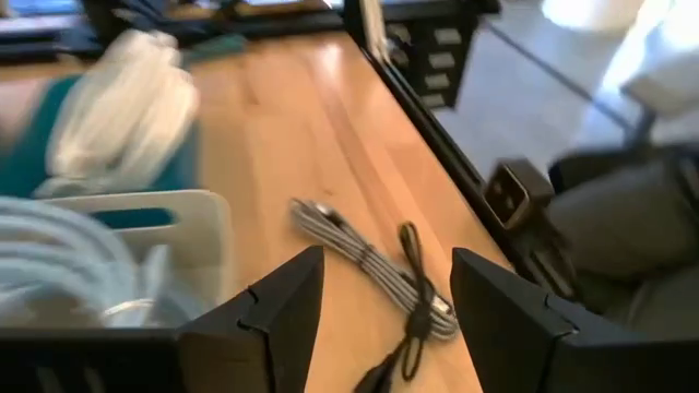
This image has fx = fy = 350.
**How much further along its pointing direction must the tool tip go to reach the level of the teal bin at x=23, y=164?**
Approximately 168 millimeters.

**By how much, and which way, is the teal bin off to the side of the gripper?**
Close to 267 millimeters to the left.

